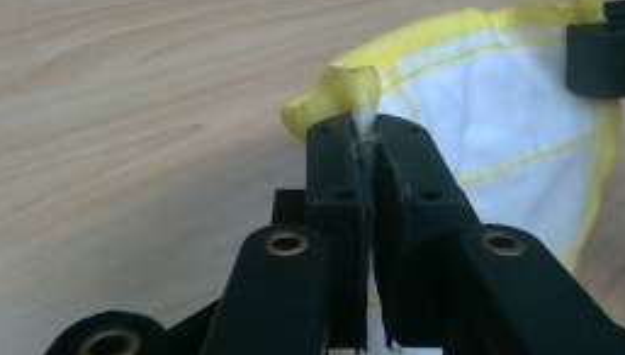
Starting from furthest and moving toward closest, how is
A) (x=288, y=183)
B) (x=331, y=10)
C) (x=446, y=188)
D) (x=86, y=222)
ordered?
(x=331, y=10), (x=288, y=183), (x=86, y=222), (x=446, y=188)

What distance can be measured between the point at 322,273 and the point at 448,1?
0.325 meters

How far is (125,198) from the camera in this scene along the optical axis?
0.207 meters

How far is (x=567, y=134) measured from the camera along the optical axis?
16.8 cm

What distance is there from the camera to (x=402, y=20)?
0.323 metres

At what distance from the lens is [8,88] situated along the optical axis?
0.731 feet

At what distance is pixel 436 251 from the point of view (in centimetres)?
8.0

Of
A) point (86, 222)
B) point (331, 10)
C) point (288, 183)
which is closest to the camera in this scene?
point (86, 222)

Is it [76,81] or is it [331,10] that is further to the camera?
[331,10]

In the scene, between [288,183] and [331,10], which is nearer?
[288,183]

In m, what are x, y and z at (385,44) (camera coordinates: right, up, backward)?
(0.019, 0.034, -0.134)

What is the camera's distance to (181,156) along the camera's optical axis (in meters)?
0.225

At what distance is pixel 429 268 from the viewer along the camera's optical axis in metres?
0.081

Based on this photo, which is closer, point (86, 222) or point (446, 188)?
point (446, 188)

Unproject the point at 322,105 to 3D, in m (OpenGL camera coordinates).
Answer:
(0.002, 0.016, -0.120)

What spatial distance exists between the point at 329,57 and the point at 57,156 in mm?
146

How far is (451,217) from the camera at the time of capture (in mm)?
79

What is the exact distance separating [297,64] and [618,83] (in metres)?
0.158

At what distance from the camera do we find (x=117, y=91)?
9.31 inches

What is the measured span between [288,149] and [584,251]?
0.148 metres

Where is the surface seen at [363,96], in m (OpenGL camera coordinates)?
(0.011, 0.018, -0.113)

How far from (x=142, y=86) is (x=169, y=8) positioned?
0.060 m
